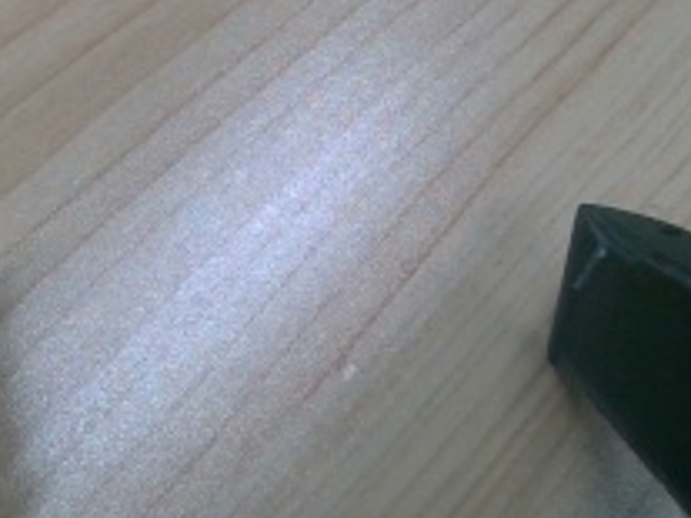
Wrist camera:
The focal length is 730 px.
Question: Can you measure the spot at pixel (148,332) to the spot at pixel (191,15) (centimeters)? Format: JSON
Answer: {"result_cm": 6.0}

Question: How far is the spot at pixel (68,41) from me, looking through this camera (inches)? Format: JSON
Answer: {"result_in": 4.7}

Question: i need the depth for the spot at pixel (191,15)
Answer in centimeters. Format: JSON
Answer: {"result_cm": 12.6}

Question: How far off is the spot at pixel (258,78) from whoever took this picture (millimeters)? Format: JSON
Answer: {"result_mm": 123}

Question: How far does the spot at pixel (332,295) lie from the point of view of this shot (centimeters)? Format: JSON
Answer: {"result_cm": 10.9}

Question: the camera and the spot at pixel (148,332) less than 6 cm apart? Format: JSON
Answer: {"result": false}

